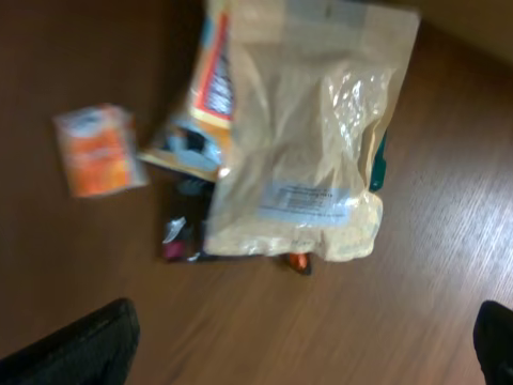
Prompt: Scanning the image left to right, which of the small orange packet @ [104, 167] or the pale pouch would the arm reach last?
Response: The pale pouch.

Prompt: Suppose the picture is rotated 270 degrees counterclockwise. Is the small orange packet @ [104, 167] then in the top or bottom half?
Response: Top.

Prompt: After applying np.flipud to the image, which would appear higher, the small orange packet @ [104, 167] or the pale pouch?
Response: The small orange packet.

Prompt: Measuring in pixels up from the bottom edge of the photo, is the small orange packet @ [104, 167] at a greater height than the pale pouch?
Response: No.

